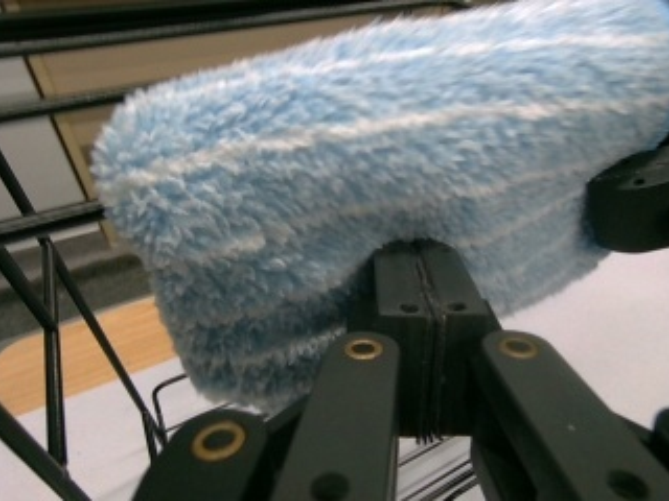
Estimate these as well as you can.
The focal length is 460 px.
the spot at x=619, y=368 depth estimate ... 36.3 centimetres
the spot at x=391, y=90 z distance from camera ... 9.5 centimetres
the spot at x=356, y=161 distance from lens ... 9.3 centimetres
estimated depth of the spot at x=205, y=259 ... 9.2 centimetres
